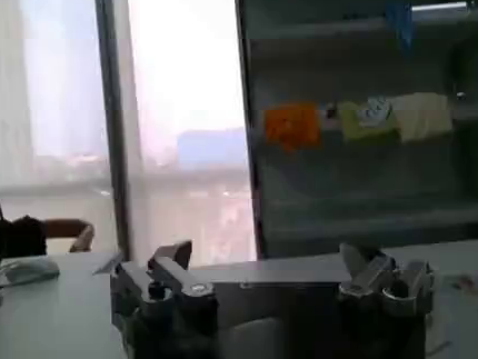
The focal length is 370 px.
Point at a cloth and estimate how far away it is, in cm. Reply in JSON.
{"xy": [422, 112], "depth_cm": 125.4}
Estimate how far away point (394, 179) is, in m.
1.628
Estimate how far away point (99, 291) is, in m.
0.640
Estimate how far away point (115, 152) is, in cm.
186.8
